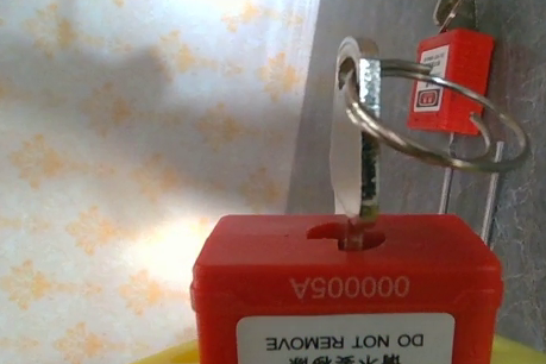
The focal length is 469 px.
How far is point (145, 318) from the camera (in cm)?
57.6
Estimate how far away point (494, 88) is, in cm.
20.9
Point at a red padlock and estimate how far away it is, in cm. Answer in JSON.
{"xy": [345, 300], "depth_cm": 5.6}
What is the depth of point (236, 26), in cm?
54.8
